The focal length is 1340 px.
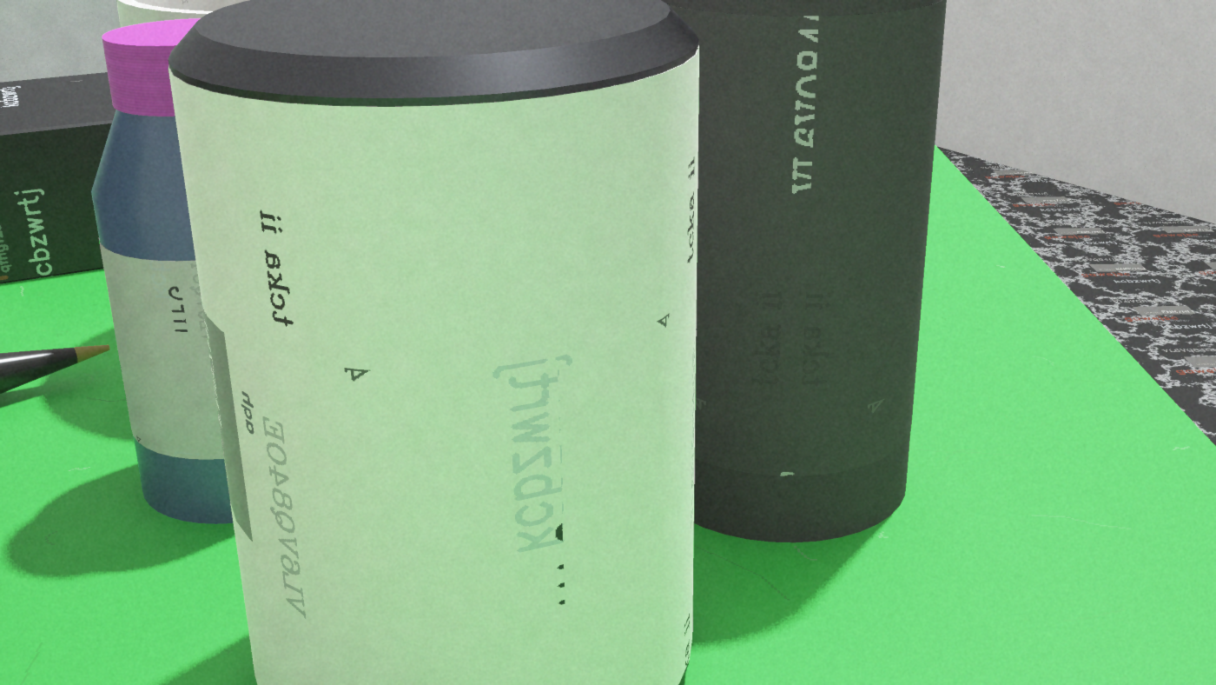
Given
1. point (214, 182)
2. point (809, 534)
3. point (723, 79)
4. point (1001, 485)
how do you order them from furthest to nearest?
point (1001, 485) → point (809, 534) → point (723, 79) → point (214, 182)

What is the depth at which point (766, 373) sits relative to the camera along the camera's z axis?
0.252m

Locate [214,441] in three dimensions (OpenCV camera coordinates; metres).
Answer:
(-0.079, 0.020, 0.268)

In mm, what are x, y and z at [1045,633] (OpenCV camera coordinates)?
(77, 51, 236)

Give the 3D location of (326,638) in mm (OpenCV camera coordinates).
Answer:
(-40, 42, 192)

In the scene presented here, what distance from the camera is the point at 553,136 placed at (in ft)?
0.535

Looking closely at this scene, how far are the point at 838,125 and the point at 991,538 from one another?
91mm

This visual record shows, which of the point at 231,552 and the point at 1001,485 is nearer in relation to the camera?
the point at 231,552

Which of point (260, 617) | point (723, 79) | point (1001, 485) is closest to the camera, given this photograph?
point (260, 617)

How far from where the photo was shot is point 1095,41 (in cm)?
353.3

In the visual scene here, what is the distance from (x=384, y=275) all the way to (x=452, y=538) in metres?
0.038

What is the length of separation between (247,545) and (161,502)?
8.8 cm

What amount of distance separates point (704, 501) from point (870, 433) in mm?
36

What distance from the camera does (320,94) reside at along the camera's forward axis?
0.158 meters

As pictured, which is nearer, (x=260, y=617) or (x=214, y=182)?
(x=214, y=182)

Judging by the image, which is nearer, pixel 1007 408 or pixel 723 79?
pixel 723 79

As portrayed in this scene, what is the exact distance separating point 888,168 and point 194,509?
0.505ft

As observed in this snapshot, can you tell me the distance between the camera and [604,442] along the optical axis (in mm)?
183

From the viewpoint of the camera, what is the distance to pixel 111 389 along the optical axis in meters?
0.337

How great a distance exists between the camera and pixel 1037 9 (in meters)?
3.666

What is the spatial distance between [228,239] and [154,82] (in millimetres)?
87

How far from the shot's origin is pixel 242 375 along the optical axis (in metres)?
0.183

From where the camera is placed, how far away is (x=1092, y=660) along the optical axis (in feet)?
0.751
